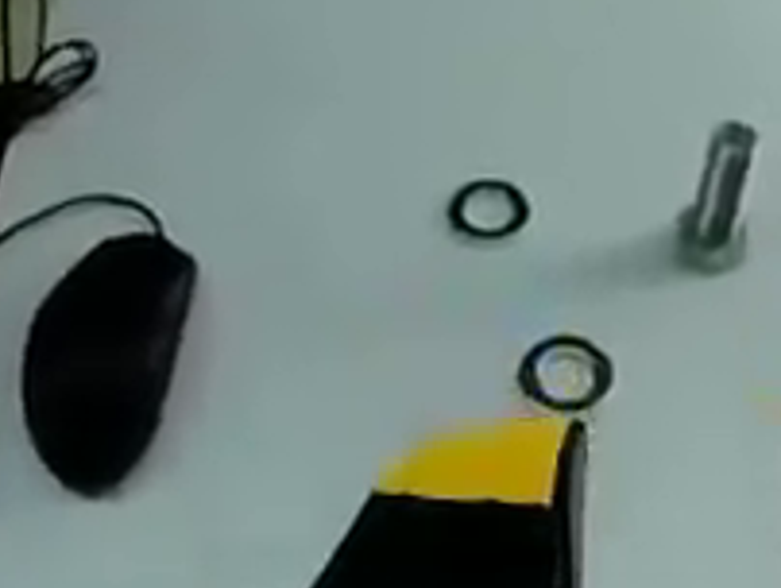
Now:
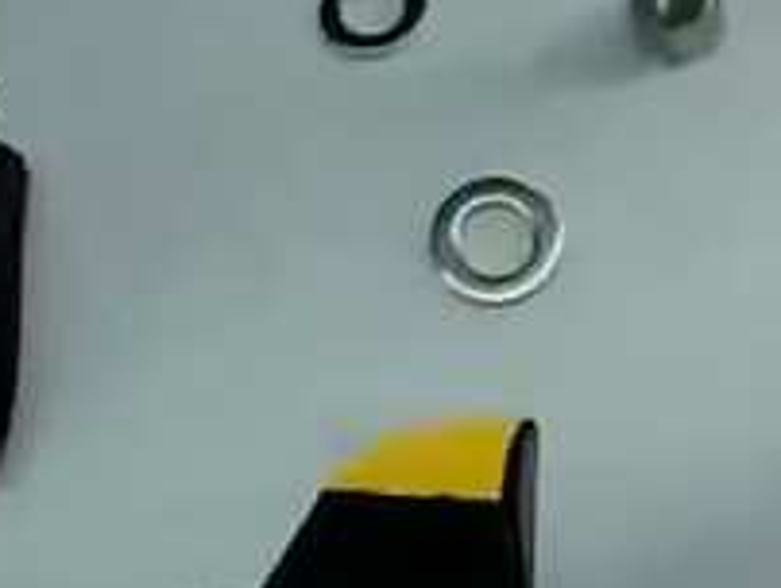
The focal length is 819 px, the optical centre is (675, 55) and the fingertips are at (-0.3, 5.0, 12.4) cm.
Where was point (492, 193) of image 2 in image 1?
[567, 347]
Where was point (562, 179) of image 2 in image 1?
[620, 345]
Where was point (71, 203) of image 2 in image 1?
[225, 303]
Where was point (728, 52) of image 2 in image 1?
[751, 267]
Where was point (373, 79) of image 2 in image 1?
[483, 261]
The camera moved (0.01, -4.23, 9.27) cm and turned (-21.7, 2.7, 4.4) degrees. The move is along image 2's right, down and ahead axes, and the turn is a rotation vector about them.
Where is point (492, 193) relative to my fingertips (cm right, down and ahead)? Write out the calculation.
Match in image 1: (567, 347)
Lens distortion: too large to triangulate
Depth ≈ 22.8 cm
Right of the camera ≈ -5.3 cm
Down from the camera ≈ 4.0 cm
Offset = (right, down, depth) - fingertips = (-5.3, 4.0, 22.8) - (-0.3, 5.0, 12.4) = (-5.0, -1.0, 10.4) cm
Would closing now pinch that exact spot? no
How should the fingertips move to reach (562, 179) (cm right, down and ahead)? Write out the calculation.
Match in image 1: (620, 345)
Lens distortion: too large to triangulate
Depth ≈ 23.3 cm
Right of the camera = (x - centre x) × depth / focal length = (562 - 675) × 23.3 / 819 = -3.2 cm
Down from the camera = (y - centre y) × depth / focal length = (179 - 55) × 23.3 / 819 = 3.5 cm
Offset = (right, down, depth) - fingertips = (-3.2, 3.5, 23.3) - (-0.3, 5.0, 12.4) = (-2.9, -1.5, 10.9) cm
Would closing now pinch that exact spot? no
